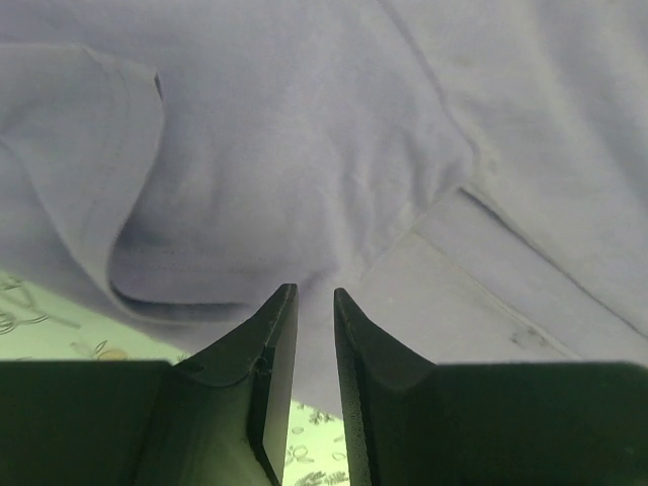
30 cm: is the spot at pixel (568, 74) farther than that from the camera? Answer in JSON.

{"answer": false}

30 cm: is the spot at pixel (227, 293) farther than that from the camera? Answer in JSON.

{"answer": false}

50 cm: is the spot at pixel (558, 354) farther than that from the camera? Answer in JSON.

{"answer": false}

